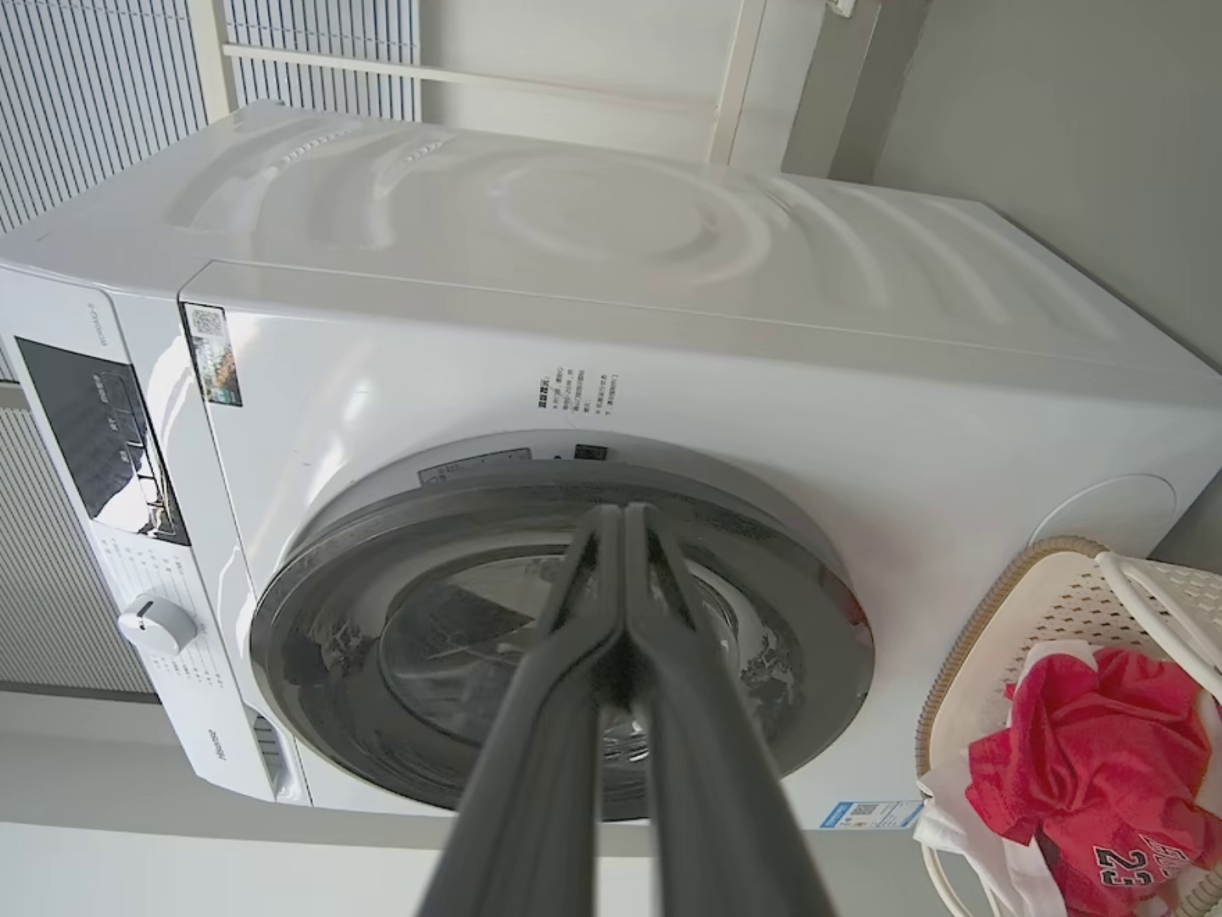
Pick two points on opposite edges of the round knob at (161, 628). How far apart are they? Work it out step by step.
Real size ≈ 5.2 cm
Endpoints: (124, 609), (188, 642)
Apparent size = √((188 − 124)² + (642 − 609)²) = 72 px
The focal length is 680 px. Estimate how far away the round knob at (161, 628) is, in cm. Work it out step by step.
Depth = focal length × real size ÷ apparent size = 680 × 5.2 ÷ 72 = 49.1 cm
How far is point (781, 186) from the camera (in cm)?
71.3
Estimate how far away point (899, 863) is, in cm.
85.6
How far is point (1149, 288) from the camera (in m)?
0.541
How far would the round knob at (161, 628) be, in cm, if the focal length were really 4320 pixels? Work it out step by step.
Depth = focal length × real size ÷ apparent size = 4320 × 5.2 ÷ 72 = 312.0 cm
